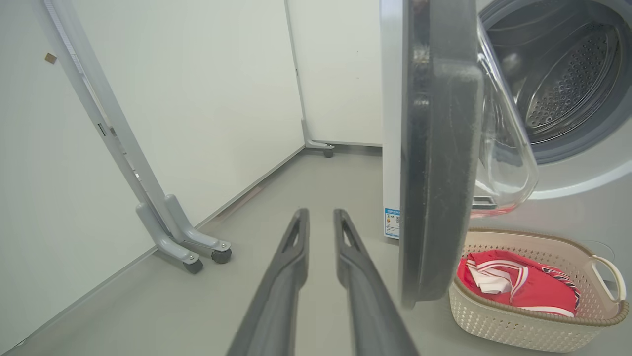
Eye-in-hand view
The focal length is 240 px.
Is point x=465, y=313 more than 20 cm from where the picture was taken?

yes

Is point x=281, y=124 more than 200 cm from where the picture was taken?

no

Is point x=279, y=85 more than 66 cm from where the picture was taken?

yes

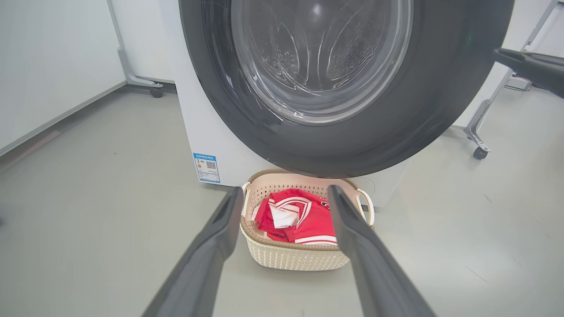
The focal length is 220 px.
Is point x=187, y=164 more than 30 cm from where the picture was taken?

yes

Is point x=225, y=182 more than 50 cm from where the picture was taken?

yes

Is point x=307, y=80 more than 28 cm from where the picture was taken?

yes

